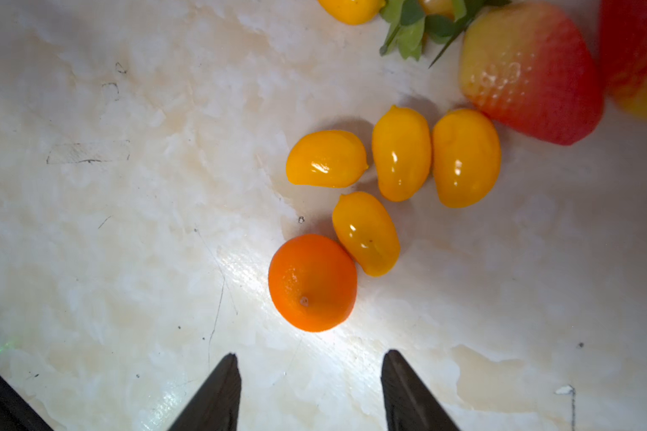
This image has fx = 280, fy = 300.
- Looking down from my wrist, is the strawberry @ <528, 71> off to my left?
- No.
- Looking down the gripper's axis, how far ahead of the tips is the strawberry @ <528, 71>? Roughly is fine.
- 5 cm.
